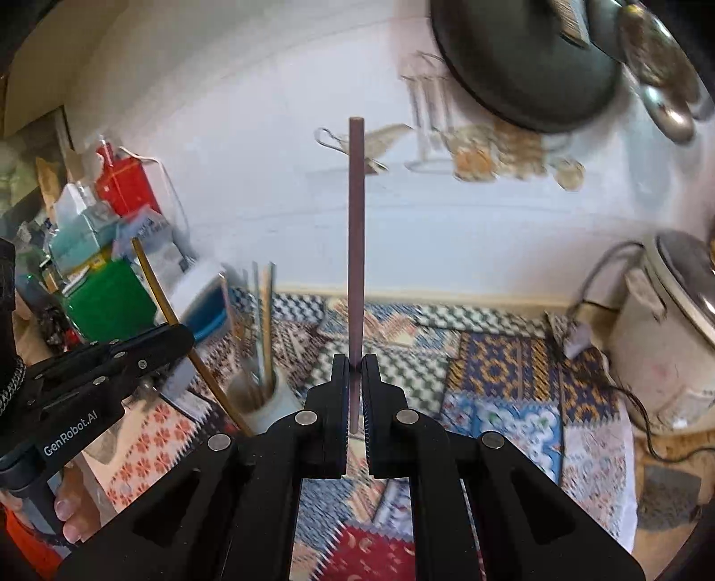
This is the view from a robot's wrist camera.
Find the distance between point (542, 230) and the camera. Tell me briefly. I'd say 31.6 centimeters.
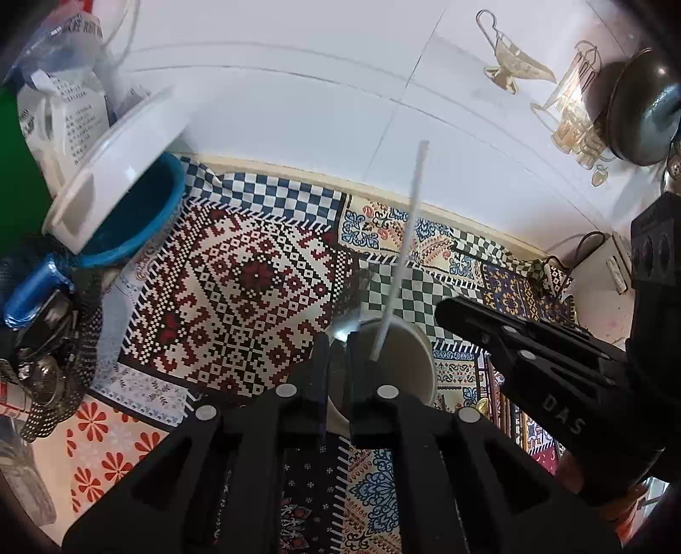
Find the distance between point (257, 421) and the camera. Tell me briefly. I'd say 6.6 centimeters.
